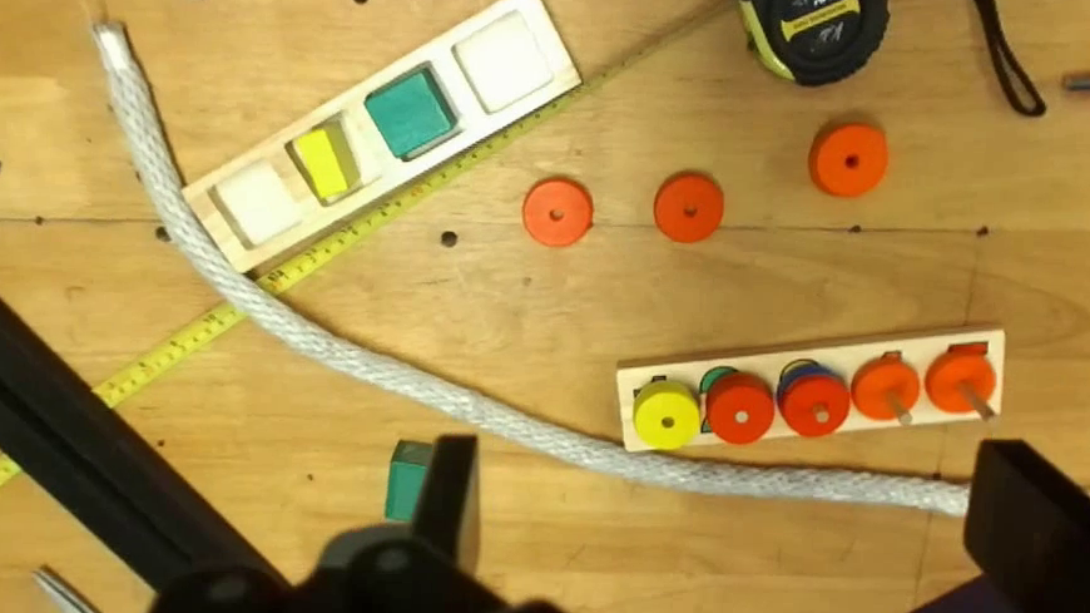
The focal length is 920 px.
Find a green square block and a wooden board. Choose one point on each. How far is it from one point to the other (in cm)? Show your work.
Green square block: pixel (412, 113), depth ~ 45.8 cm
Wooden board: pixel (501, 60), depth ~ 46.3 cm
Gap across the image ~ 5.2 cm
Depth gap = 46.3 - 45.8 = 0.5 cm
Total distance = sqrt(gap across the image**2 + depth gap**2) = sqrt(5.2**2 + 0.5**2) = 5.2 cm
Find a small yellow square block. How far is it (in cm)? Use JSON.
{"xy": [325, 162], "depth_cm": 46.6}
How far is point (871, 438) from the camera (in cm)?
54.3
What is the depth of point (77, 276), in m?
0.52
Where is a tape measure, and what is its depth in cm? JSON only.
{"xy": [823, 11], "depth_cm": 42.1}
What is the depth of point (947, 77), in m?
0.46
